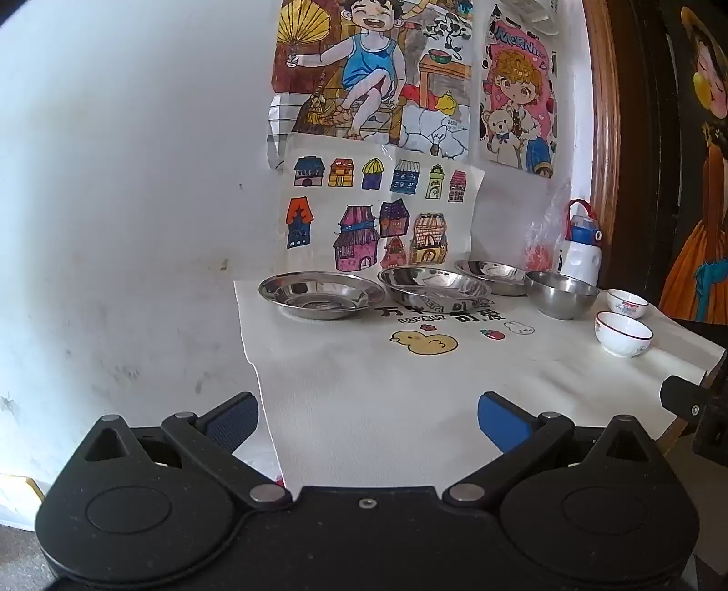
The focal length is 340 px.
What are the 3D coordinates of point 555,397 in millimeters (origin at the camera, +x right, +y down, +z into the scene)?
(165, 74, 262)

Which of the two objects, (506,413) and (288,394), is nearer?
(506,413)

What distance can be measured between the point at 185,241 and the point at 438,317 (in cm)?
38.6

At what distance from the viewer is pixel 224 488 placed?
2.37 inches

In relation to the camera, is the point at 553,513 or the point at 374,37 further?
the point at 374,37

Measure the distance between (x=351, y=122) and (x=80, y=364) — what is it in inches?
24.60

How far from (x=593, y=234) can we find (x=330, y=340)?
2.034ft

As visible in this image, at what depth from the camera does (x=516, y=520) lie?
4.9 centimetres

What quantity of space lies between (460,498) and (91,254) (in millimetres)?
574

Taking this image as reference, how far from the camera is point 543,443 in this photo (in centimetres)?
7.7

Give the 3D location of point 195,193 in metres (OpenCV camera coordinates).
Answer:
(-0.255, -0.179, 0.438)

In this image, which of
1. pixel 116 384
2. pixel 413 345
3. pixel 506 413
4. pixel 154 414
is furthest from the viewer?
pixel 154 414

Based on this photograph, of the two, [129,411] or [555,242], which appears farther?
[555,242]

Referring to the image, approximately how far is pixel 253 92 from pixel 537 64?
2.139ft

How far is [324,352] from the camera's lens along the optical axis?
320 mm

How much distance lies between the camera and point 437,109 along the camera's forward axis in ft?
1.753

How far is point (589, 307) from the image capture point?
43.5 cm

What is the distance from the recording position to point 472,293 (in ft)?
1.614

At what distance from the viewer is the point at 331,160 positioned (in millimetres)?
500

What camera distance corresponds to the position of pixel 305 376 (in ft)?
0.915

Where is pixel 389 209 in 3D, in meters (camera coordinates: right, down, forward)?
(0.038, -0.178, 0.567)

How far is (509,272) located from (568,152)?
0.421m

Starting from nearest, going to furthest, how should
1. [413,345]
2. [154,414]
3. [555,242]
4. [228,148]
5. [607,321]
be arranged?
1. [413,345]
2. [607,321]
3. [228,148]
4. [154,414]
5. [555,242]
